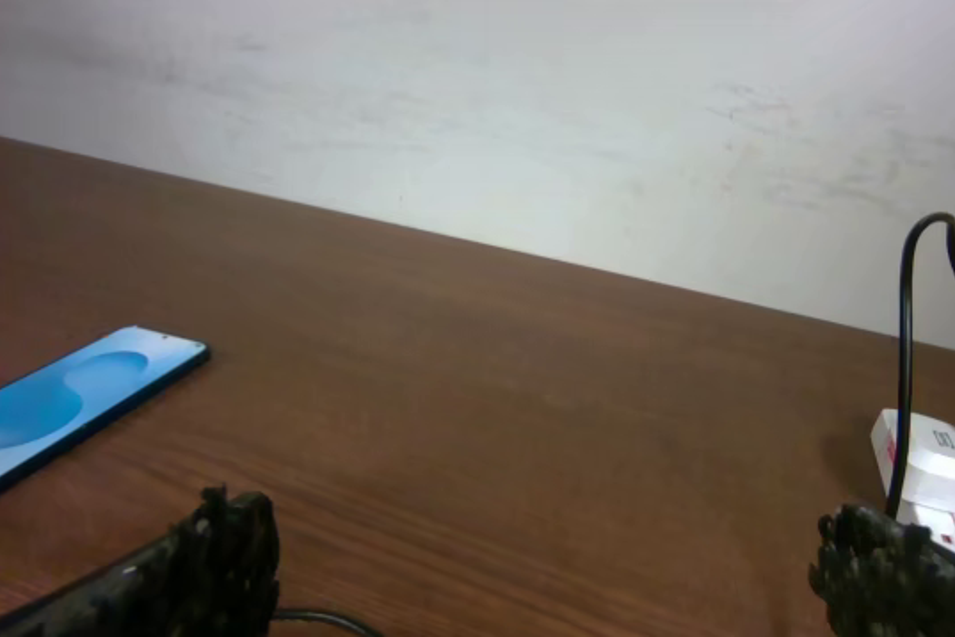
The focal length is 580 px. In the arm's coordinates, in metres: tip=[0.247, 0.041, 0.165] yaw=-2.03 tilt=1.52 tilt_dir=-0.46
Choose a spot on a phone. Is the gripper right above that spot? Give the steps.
Phone: pixel (68, 399)
Going straight down, the gripper lands: below the picture
Gap right in the picture ≈ -0.282 m
Gap up in the picture ≈ 0.213 m
Picture right, in the arm's axes = (cos(yaw), sin(yaw)) = (cos(-2.03), sin(-2.03)) = (-0.443, -0.896)
Picture up, in the arm's axes = (-sin(yaw), cos(yaw)) = (0.896, -0.443)
Move = gap right * picture right + gap up * picture up = -0.282 * (-0.443, -0.896) + 0.213 * (0.896, -0.443) = (0.316, 0.158) m
Target = tip + move = (0.247, 0.041) + (0.316, 0.158) = (0.563, 0.199) m
Distance to move = sqrt(0.316^2 + 0.158^2) = 0.353 m
Lined up (within 0.02 m)? 0.353 >= 0.02, so no
